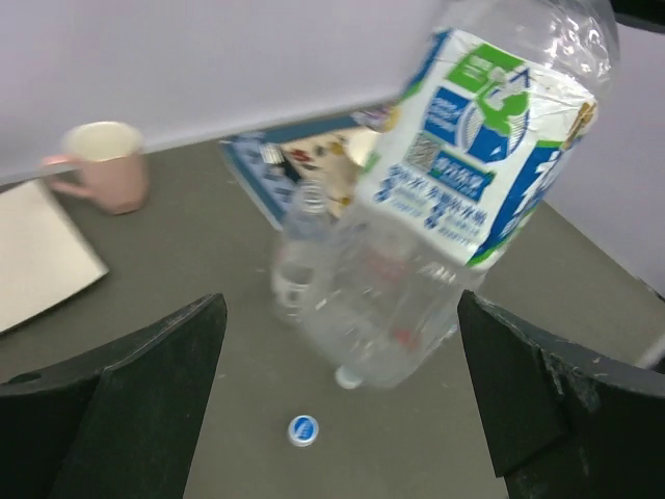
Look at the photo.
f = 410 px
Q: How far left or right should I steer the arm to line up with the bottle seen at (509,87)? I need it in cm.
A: Right by 5.4 centimeters
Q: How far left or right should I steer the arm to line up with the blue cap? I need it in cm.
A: Left by 3.9 centimeters
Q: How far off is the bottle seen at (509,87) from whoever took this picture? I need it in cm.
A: 12.9 centimeters
